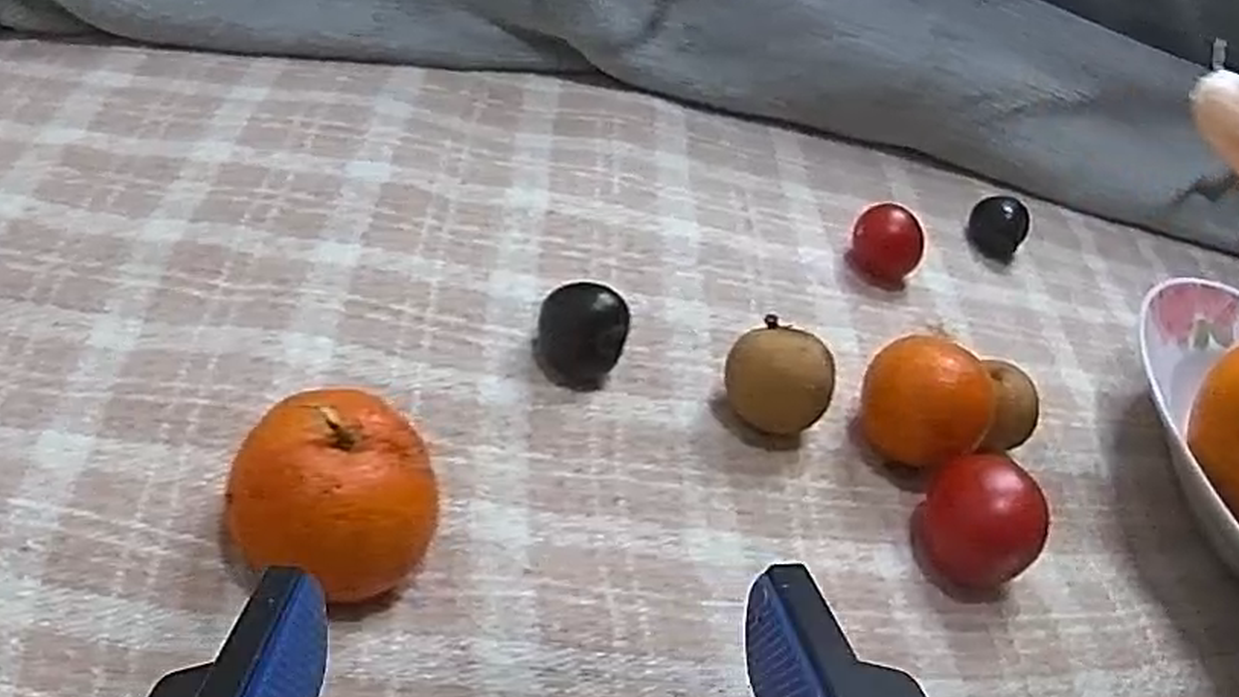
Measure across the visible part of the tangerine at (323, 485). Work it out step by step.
Actual size ≈ 3.9 cm
Endpoints: (240, 448), (432, 535)
Size in pixels = √((432 - 240)² + (535 - 448)²) = 211 px
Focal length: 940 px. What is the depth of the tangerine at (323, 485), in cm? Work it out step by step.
Depth = focal length × actual size / size in pixels = 940 × 3.9 / 211 = 17.4 cm
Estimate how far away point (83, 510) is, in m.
0.17
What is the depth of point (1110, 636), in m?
0.20
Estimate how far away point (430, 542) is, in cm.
18.9
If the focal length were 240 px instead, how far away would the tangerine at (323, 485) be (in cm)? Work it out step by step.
Depth = focal length × actual size / size in pixels = 240 × 3.9 / 211 = 4.4 cm
